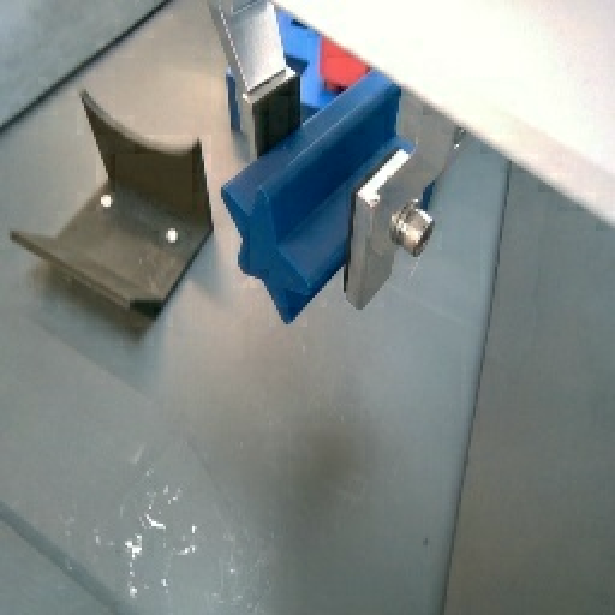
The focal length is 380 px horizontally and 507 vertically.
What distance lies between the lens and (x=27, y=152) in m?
0.399

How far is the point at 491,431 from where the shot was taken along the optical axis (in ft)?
0.832

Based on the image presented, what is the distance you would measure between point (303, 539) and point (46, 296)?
0.258m

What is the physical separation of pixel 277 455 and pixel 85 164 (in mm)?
313

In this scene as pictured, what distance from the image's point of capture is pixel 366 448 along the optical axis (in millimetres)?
264

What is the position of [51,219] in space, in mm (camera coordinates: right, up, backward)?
(-237, 63, -354)

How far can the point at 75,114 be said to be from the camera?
0.432 meters

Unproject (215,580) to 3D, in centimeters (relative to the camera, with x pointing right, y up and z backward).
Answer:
(-5.2, -12.3, -22.4)

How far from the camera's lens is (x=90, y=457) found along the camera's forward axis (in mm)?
255

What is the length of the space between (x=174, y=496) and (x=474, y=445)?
204 mm

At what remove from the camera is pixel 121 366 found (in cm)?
28.7

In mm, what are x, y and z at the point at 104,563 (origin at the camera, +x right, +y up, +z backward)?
(-119, -117, -226)

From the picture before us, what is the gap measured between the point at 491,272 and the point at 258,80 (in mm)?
289

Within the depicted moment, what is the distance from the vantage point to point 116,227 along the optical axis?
0.343m

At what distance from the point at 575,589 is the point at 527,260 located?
199mm

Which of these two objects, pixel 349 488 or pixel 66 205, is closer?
pixel 349 488

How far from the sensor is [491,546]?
0.700 feet

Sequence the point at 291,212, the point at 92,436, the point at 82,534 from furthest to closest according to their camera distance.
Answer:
1. the point at 92,436
2. the point at 82,534
3. the point at 291,212

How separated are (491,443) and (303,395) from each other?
13.0cm

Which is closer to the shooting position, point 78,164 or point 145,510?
point 145,510

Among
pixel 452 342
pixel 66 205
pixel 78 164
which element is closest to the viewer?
pixel 452 342

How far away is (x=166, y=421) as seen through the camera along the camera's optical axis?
0.268 meters

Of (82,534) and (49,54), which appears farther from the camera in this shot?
(49,54)
